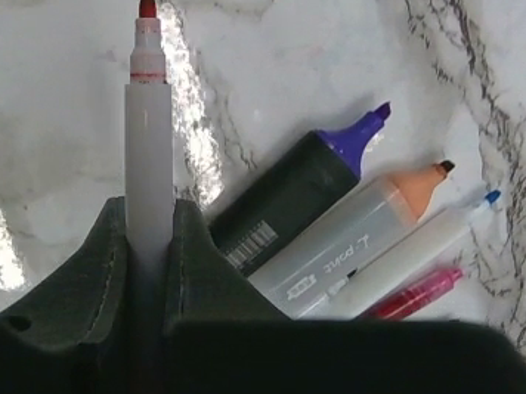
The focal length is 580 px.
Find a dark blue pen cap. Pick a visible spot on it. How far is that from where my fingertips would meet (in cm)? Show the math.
Where the fingertips would meet: pixel (157, 212), depth ≈ 14.9 cm
Dark blue pen cap: pixel (349, 140), depth ≈ 20.9 cm
Ahead = object depth - fingertip depth = 20.9 - 14.9 = 6.0 cm
Right of the fingertips ≈ 6.7 cm
Down from the fingertips ≈ -1.8 cm
Distance = √(ahead² + right² + down²) = √(6.0² + 6.7² + (-1.8)²) = 9.2 cm
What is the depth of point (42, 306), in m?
0.081
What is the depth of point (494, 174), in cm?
23.9
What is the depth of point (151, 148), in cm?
10.7
